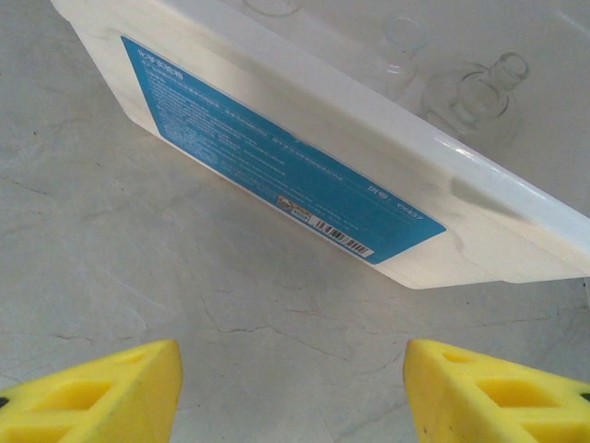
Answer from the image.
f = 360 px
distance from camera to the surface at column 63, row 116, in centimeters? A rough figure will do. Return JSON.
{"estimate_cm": 28}
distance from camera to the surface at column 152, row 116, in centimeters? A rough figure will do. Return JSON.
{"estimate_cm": 24}
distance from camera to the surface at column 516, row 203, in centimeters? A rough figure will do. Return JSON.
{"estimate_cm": 11}
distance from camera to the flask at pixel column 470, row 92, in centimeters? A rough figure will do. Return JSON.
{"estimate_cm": 27}
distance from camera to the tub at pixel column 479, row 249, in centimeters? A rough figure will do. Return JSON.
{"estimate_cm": 16}
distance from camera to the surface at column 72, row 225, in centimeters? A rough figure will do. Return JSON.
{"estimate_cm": 25}
